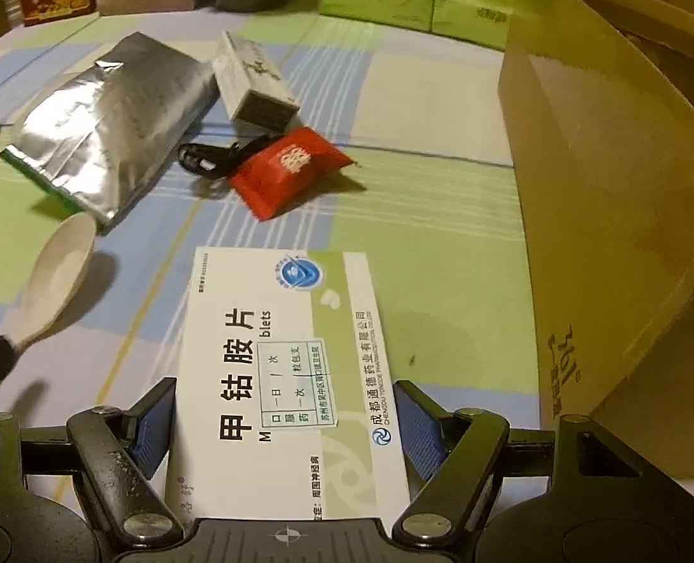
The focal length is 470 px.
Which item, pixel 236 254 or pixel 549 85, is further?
pixel 549 85

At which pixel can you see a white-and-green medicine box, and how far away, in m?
[288, 381], 0.129 m

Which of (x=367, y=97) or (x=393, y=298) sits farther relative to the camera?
(x=367, y=97)

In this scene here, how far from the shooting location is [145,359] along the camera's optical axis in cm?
17.6

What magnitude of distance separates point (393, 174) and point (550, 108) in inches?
3.99

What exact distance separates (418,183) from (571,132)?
10.7 centimetres

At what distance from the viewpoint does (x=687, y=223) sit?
93 mm

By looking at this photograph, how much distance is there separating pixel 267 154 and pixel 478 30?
0.33 metres

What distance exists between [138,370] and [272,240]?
0.09 metres

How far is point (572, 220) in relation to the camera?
17.6cm

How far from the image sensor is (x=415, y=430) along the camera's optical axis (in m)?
0.12

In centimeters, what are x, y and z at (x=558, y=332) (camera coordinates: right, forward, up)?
(8.3, 17.2, -2.0)

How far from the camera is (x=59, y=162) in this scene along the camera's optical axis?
21.2cm

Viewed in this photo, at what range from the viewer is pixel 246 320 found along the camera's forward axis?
14.1cm

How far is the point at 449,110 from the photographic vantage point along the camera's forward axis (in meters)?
0.34

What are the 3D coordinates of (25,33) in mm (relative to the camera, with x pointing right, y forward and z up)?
(-402, 446, 323)

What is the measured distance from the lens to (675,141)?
0.10 m
